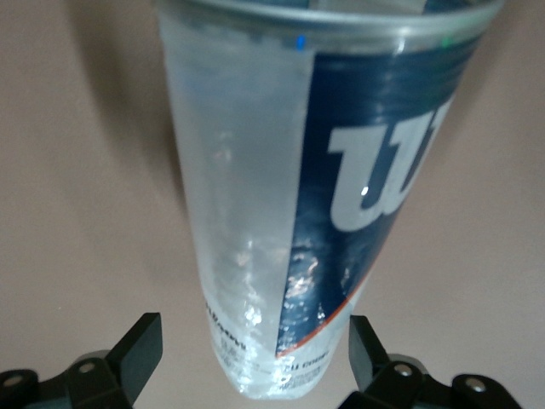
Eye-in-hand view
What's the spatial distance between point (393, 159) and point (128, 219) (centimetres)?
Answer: Approx. 15.3 cm.
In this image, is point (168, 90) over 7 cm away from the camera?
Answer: Yes.
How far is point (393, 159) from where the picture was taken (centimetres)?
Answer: Approx. 8.1 cm.
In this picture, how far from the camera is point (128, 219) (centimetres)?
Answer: Approx. 18.4 cm.
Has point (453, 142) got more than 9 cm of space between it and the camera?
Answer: Yes.
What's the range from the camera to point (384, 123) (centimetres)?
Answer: Approx. 7.4 cm.
